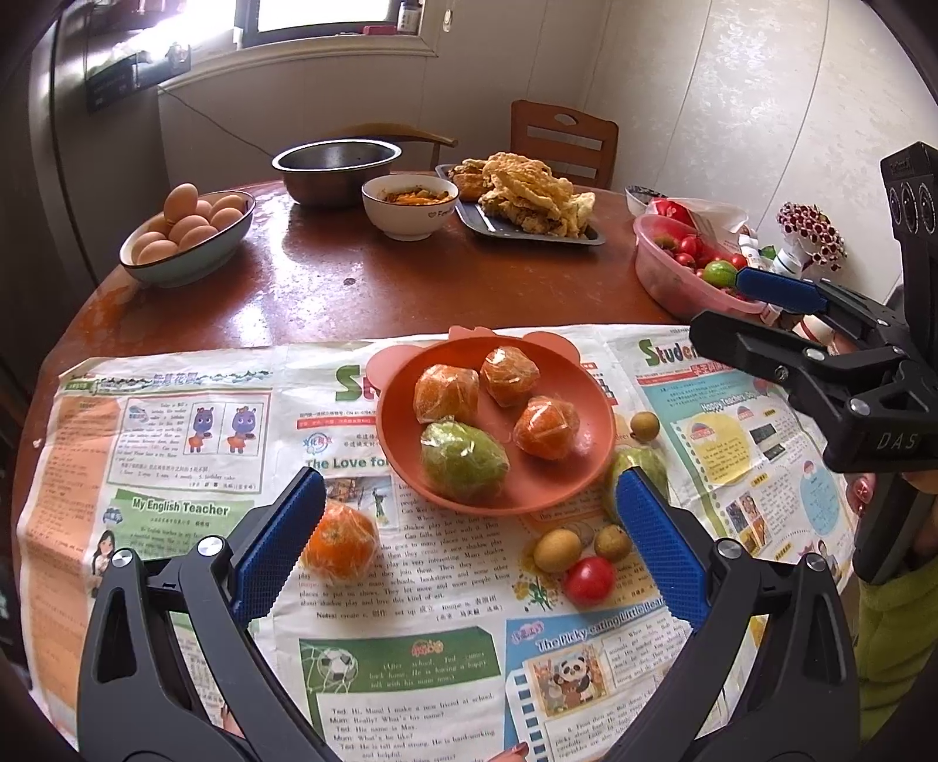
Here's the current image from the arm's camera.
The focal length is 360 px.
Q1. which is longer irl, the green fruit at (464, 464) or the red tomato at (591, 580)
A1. green fruit

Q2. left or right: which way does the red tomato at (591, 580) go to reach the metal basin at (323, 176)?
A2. left

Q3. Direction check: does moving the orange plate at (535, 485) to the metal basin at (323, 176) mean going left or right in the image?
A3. left

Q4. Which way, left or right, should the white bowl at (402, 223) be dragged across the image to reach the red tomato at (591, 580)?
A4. right

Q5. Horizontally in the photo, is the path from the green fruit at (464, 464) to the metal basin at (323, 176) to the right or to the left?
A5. left

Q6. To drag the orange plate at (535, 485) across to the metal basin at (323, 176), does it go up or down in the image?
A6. up

